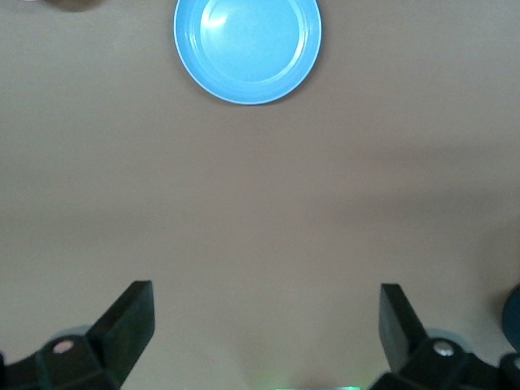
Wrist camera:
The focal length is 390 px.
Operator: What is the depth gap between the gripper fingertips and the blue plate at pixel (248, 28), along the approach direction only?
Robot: 39.5cm forward.
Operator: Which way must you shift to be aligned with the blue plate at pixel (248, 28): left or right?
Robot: From what I can see, left.
